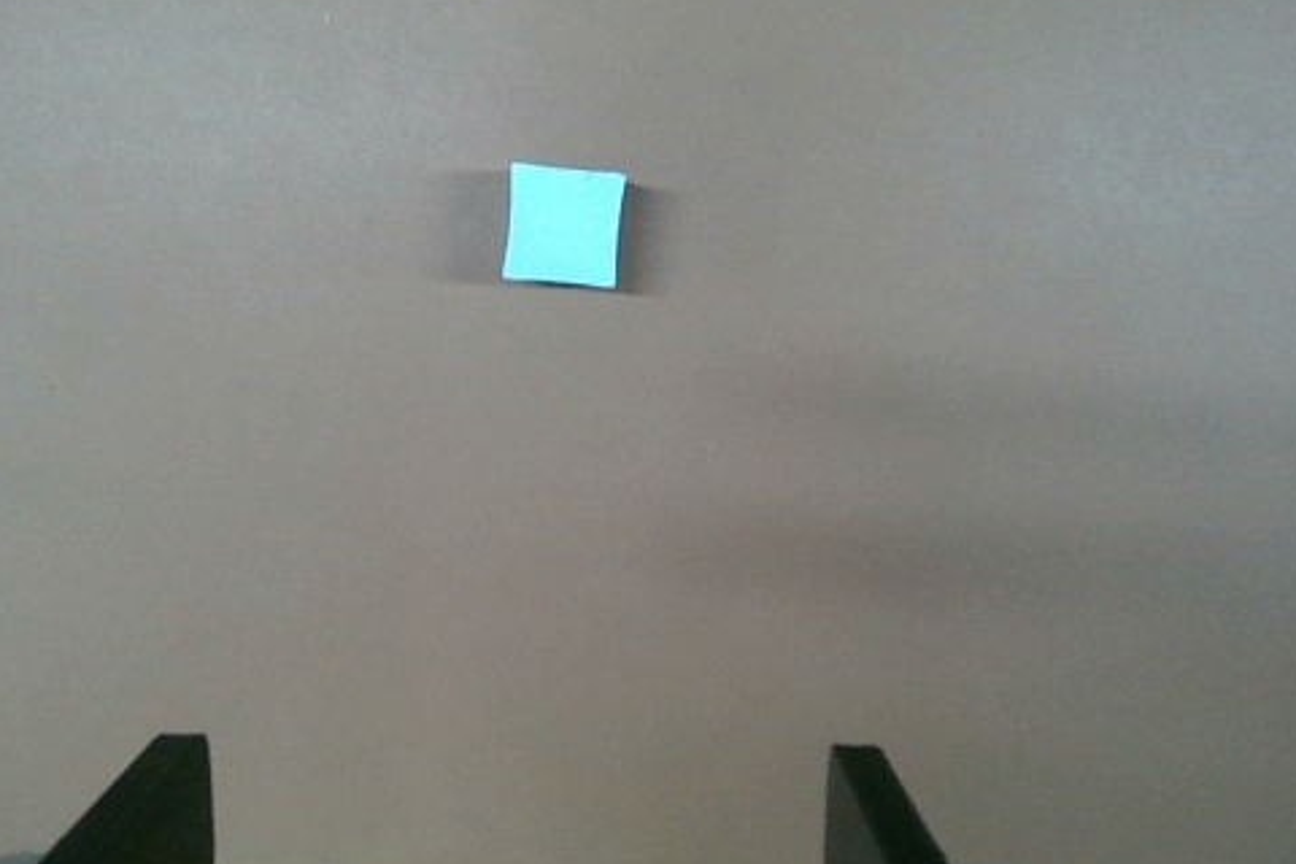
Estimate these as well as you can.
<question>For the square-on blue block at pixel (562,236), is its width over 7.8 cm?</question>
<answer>no</answer>
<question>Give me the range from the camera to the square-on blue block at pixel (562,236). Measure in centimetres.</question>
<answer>55.0</answer>
